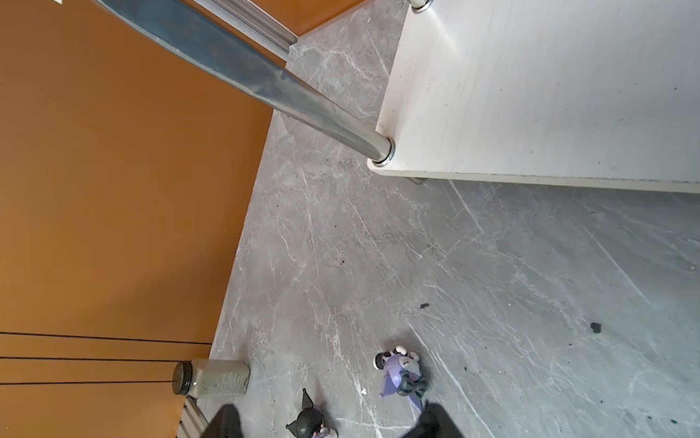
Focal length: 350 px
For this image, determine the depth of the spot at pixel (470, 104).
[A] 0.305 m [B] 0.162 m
A
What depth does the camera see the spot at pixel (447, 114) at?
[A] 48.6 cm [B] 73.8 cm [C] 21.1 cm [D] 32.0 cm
D
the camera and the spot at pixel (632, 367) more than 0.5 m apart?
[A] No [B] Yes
A
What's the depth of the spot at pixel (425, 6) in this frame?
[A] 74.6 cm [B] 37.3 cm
B
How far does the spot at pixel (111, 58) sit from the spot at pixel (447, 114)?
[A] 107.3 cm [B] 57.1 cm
B
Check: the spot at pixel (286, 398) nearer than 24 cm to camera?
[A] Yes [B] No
B
